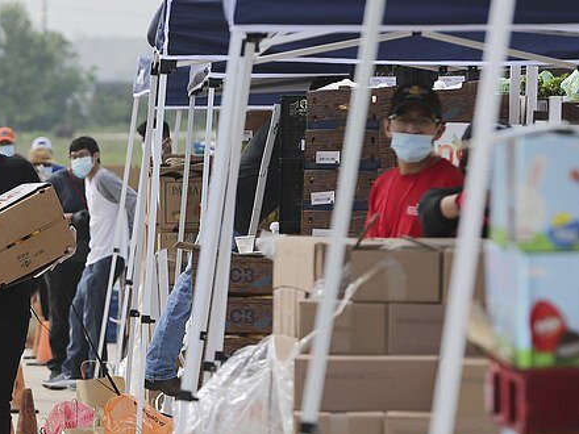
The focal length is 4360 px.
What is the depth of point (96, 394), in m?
27.516
